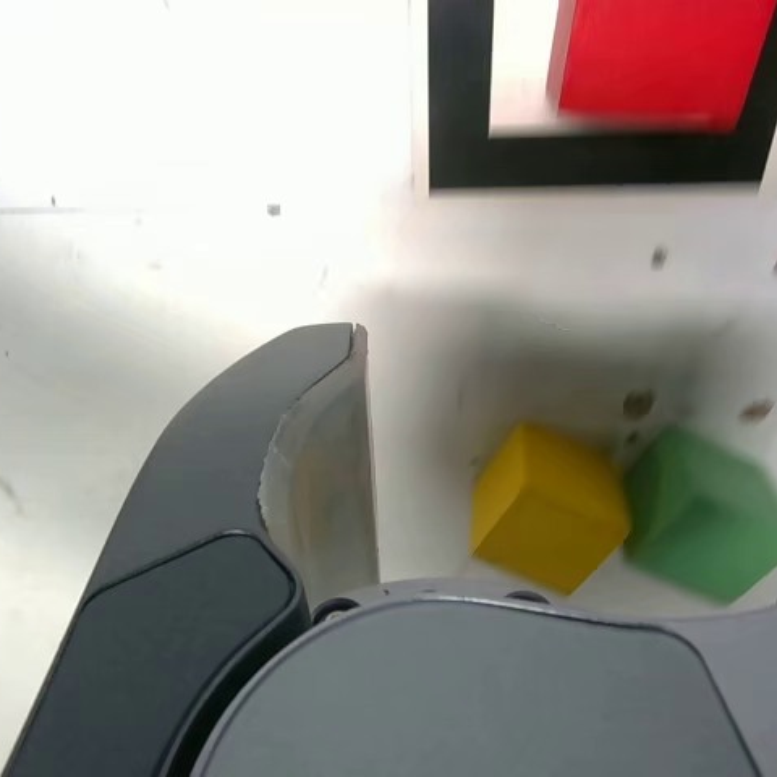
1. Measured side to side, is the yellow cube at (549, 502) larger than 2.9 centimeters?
yes
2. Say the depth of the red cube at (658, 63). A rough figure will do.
roughly 14 centimeters
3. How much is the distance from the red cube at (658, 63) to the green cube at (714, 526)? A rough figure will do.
roughly 14 centimeters
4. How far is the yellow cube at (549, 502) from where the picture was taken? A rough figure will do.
roughly 21 centimeters
